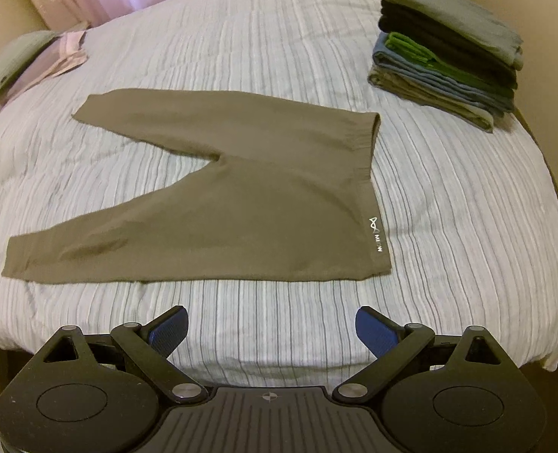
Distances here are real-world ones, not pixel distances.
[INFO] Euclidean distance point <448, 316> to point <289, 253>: 23.9 cm.
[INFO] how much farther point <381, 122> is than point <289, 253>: 10.4 cm.
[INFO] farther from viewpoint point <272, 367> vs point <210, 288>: Point <210, 288>.
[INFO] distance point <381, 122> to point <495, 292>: 36.1 cm.
